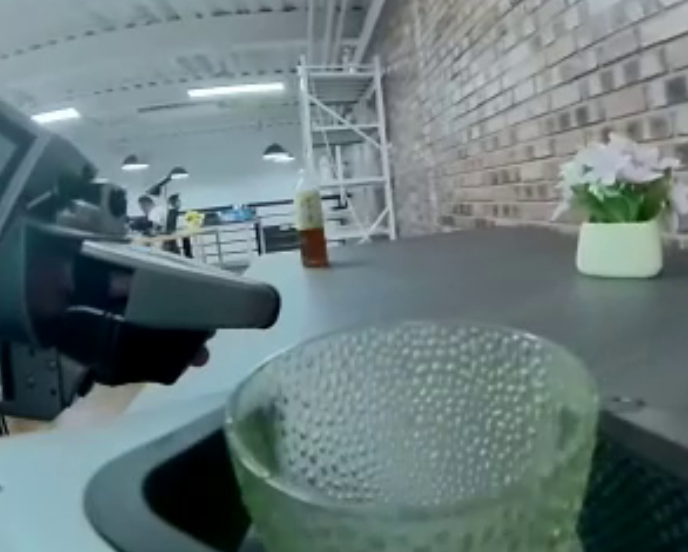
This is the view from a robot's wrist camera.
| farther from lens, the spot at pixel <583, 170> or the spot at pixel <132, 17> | The spot at pixel <132, 17> |
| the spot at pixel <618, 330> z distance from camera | 26.2 cm |
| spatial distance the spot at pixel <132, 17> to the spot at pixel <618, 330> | 433.0 cm |
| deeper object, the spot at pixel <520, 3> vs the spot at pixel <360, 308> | The spot at pixel <520, 3> |
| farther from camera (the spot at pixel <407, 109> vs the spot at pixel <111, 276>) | The spot at pixel <407, 109> |
